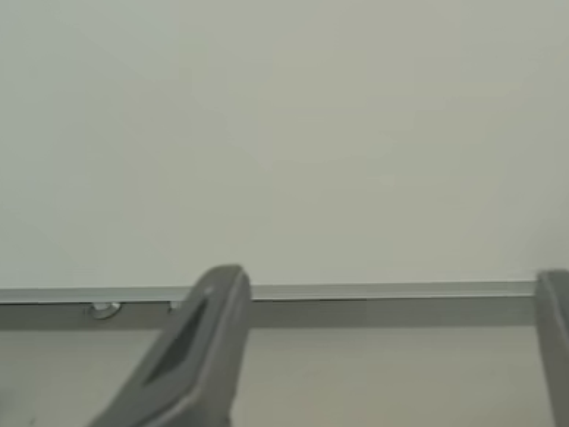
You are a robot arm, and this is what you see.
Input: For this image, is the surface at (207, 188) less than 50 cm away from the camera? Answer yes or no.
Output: No.
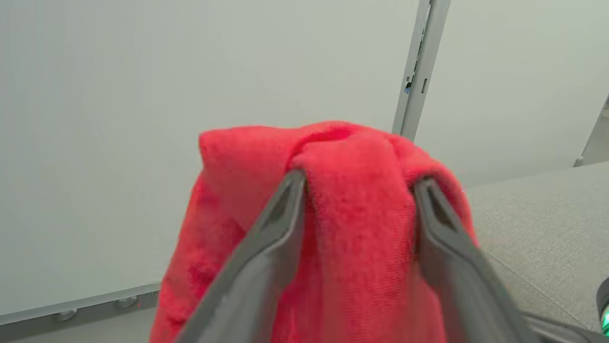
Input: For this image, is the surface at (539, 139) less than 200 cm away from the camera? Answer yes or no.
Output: Yes.
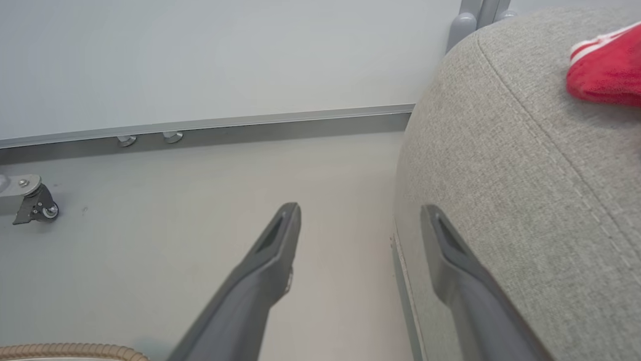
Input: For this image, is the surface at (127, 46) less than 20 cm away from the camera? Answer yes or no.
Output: No.
